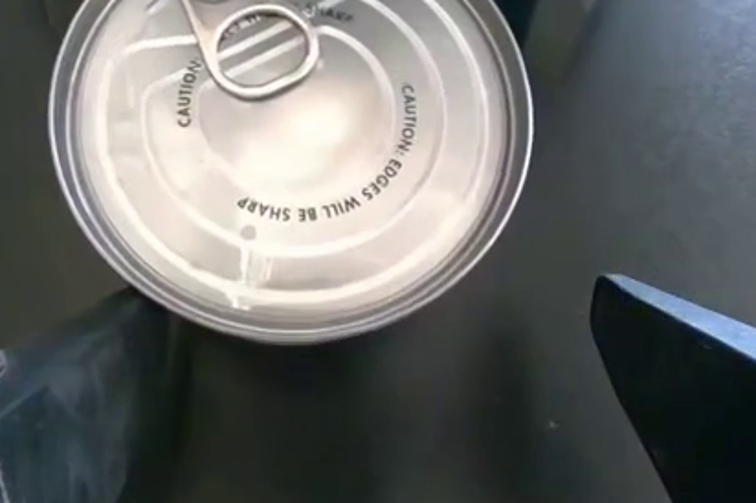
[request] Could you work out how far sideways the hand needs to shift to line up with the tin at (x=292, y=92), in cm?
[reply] Roughly 1.9 cm to the left for the tin at (x=292, y=92).
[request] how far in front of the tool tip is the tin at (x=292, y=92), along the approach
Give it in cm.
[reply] Something like 0.7 cm.
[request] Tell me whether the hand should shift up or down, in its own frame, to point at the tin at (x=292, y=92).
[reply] In the gripper frame, pointing straight at the tin at (x=292, y=92) requires the gripper to move up.
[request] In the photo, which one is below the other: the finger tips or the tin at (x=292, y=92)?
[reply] The finger tips appear below the tin at (x=292, y=92) in the photo.
